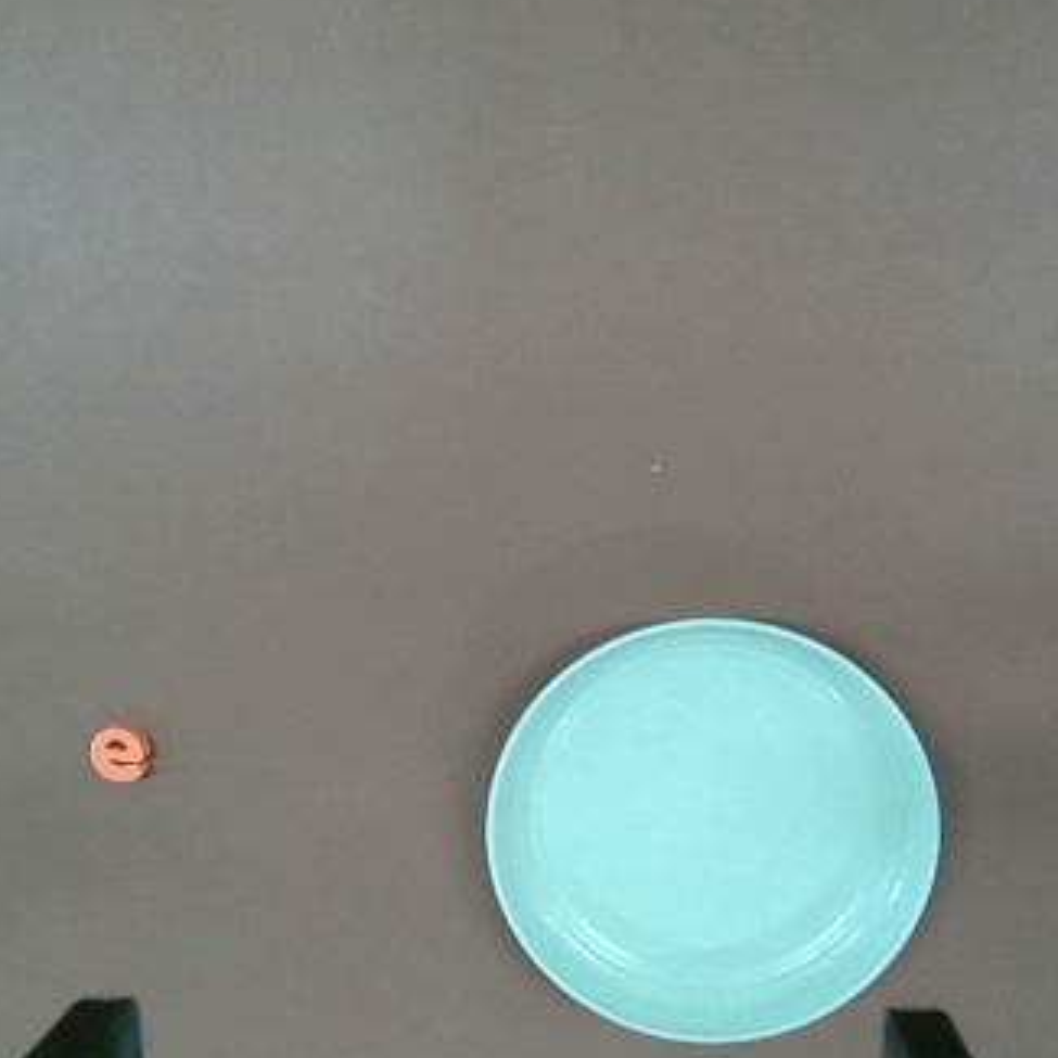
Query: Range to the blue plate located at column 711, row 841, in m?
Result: 0.572 metres
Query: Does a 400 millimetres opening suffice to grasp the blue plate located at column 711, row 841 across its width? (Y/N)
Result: Y
